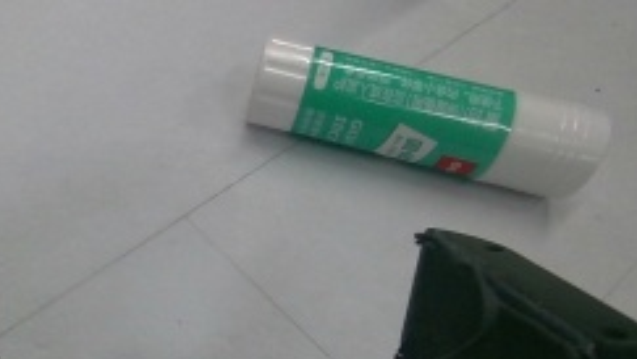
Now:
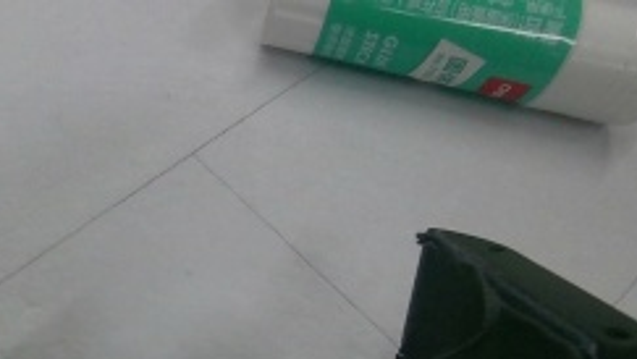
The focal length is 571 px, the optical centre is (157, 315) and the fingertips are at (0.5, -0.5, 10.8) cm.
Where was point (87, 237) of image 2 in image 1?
[90, 288]
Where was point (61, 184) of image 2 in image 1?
[68, 241]
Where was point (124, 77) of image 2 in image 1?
[125, 148]
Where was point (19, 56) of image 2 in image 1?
[33, 128]
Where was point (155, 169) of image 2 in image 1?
[152, 229]
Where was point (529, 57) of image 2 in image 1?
[474, 140]
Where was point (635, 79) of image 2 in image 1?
[564, 161]
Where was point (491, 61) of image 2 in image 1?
[442, 142]
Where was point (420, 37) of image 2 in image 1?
[381, 121]
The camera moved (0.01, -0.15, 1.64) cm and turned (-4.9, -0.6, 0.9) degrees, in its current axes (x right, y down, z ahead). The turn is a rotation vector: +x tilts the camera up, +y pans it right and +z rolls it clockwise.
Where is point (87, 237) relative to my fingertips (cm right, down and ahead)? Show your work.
Match in image 1: (90, 288)
Lens distortion: small
Corrected for the turn = (90, 288) rotated by (4.9, 0.6, -0.9) degrees = (95, 240)
Shift in x = 95 - 87 = 8 px, too small to triangulate
Depth by eye: about 12.9 cm
Right of the camera = (x - centre x) * depth / focal length = (87 - 157) * 12.9 / 571 = -1.6 cm
Down from the camera = (y - centre y) * depth / focal length = (237 - 315) * 12.9 / 571 = -1.8 cm
From the fingertips = (right, down, depth) - fingertips = (-1.6, -1.8, 12.9) - (0.5, -0.5, 10.8) = (-2.1, -1.3, 2.1) cm
Between the fingers? no
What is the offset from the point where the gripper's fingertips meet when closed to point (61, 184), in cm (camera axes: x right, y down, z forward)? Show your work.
Match in image 1: (68, 241)
Lens distortion: small, but the shift is too small to rely on once the turn is undone
Depth by eye: about 13.5 cm
Right of the camera = (x - centre x) * depth / focal length = (61 - 157) * 13.5 / 571 = -2.3 cm
Down from the camera = (y - centre y) * depth / focal length = (184 - 315) * 13.5 / 571 = -3.1 cm
From the fingertips = (right, down, depth) - fingertips = (-2.3, -3.1, 13.5) - (0.5, -0.5, 10.8) = (-2.8, -2.6, 2.7) cm
Between the fingers? no
